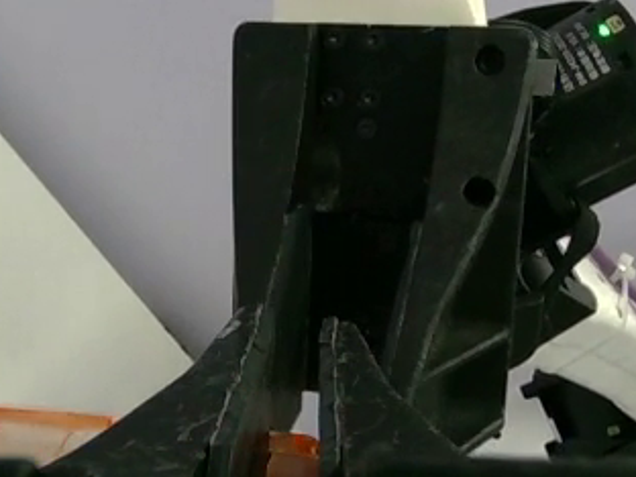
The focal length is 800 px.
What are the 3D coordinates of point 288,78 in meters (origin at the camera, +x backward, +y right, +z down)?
(-0.200, -0.007, -0.040)

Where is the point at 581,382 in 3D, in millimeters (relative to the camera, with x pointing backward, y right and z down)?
(-440, 146, 80)

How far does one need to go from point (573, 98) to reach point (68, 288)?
58.3cm

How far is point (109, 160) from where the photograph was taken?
822 millimetres

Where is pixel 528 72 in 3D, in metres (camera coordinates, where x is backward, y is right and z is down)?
(-0.193, 0.051, -0.040)

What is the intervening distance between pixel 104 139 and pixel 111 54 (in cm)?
8.7

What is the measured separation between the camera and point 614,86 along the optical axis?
0.265 metres

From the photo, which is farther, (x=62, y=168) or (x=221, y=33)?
(x=62, y=168)

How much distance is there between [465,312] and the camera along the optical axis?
19.8cm

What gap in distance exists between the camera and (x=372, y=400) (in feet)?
0.327

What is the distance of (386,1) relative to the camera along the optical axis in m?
0.218

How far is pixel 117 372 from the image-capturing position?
739mm

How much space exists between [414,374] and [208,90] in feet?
2.126

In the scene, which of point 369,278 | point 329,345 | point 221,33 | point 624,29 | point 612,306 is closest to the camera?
point 329,345

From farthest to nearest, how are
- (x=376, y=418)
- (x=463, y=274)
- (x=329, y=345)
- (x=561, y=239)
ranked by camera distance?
(x=561, y=239), (x=463, y=274), (x=329, y=345), (x=376, y=418)

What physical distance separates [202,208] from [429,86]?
0.638 meters

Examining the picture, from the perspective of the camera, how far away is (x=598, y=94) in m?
0.266

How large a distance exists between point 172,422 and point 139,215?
2.516 feet

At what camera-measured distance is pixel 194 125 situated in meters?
0.793

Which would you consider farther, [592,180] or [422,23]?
[592,180]

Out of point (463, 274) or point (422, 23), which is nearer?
point (463, 274)

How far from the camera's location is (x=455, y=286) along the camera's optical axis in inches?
7.03

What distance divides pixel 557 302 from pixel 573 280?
0.080 ft
